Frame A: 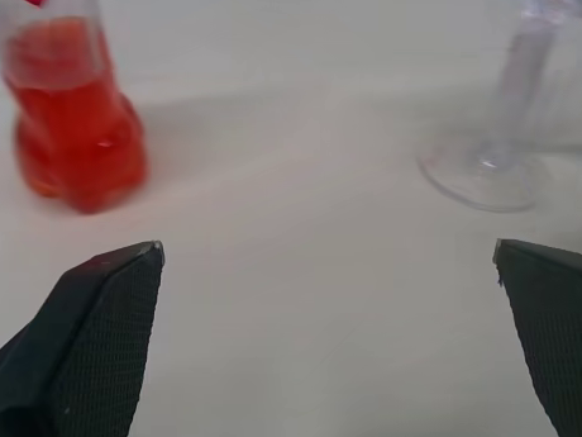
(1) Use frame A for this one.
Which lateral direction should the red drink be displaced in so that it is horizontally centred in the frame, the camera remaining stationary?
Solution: right
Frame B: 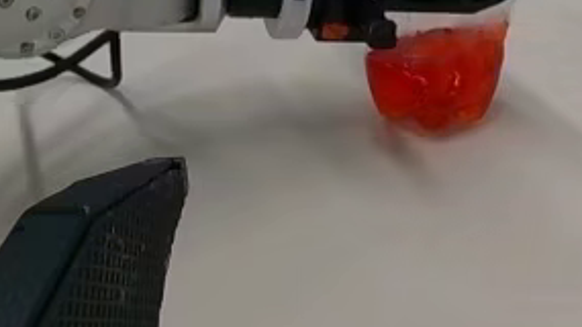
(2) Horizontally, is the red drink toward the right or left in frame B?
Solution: right
